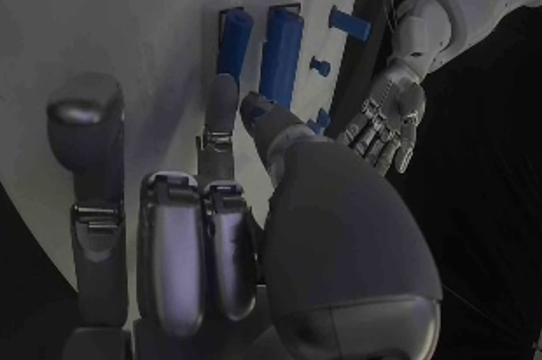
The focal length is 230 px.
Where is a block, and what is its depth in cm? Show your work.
Position in the image: (282, 49)
Opposite edges: (263, 53), (298, 58)
Size in pixels = sqrt((298 - 263)**2 + (58 - 53)**2) = 35 px
True size ~ 2.4 cm
Distance from the camera = focal length * true size / size in pixels = 230 * 2.4 / 35 = 15.8 cm
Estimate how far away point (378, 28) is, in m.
0.498
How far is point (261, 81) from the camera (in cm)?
16.1
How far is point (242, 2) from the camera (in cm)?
14.0
